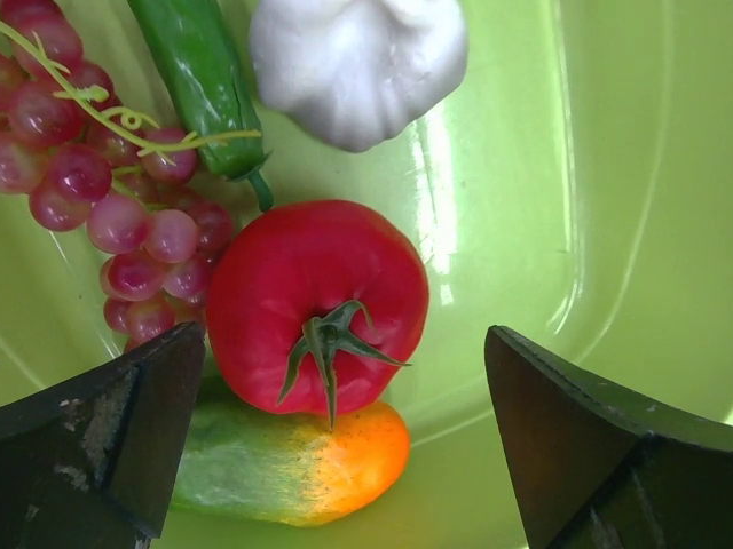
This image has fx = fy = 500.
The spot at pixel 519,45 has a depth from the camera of 21 centimeters.
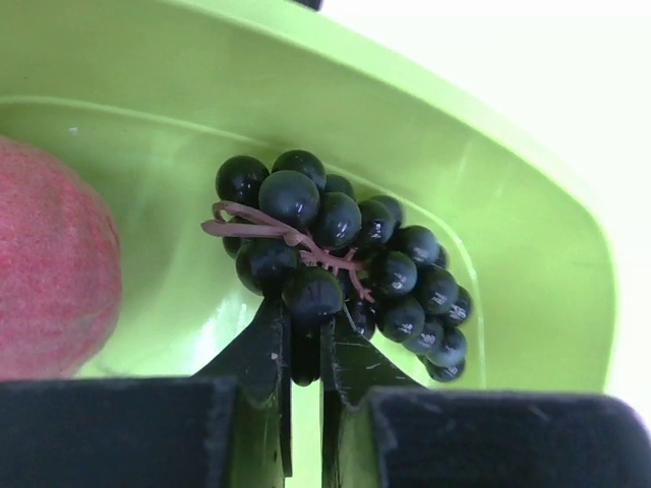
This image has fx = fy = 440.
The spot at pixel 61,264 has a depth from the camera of 9 centimeters.
